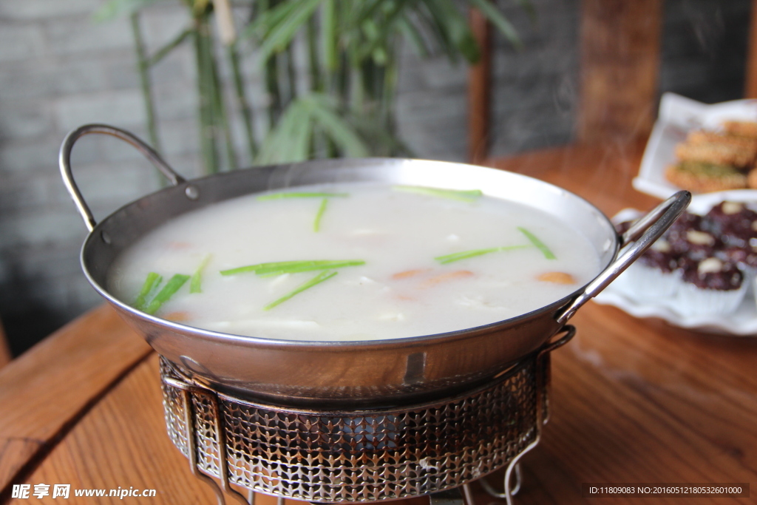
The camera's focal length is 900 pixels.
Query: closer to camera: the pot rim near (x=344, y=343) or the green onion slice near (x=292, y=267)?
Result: the pot rim
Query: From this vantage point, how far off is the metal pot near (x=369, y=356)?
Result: 41.4 cm
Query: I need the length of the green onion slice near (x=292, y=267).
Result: 8.6 cm
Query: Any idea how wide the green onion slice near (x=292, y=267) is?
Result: 0.6 cm
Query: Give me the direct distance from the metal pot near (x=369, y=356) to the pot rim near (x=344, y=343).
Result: 1.5 cm
